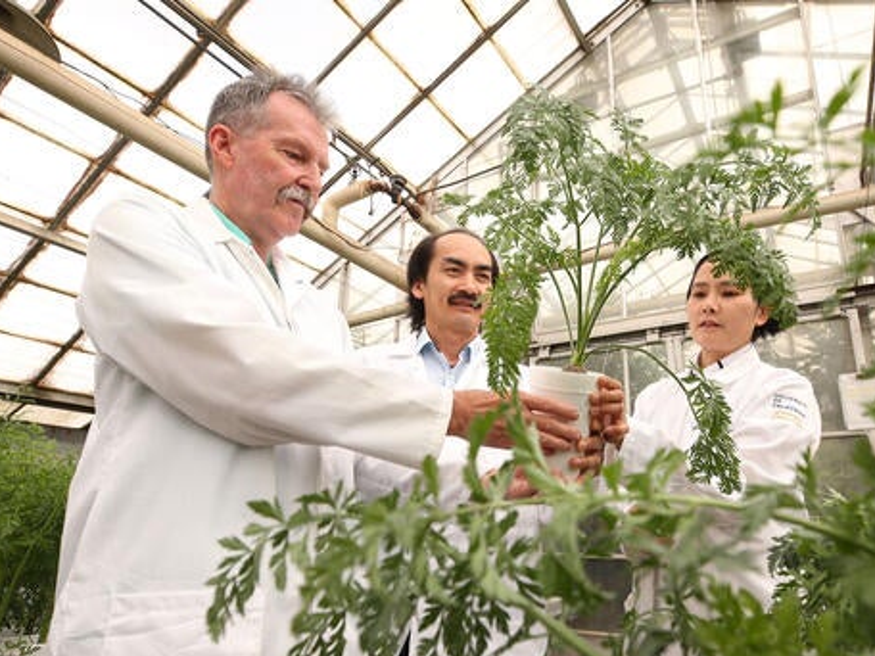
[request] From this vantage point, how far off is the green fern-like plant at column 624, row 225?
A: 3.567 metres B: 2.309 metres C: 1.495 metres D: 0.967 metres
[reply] D
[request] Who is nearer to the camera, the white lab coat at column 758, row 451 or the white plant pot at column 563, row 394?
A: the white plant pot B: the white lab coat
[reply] A
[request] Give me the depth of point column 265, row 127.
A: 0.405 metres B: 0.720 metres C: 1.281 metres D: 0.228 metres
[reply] C
